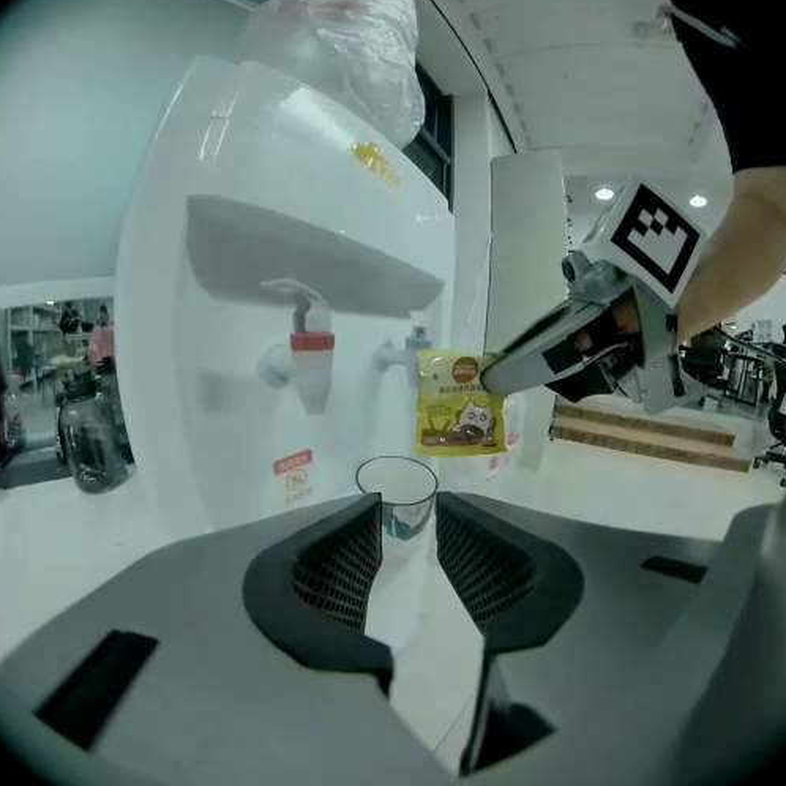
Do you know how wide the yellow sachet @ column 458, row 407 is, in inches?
3 inches.
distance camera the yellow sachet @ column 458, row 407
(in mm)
206 millimeters.
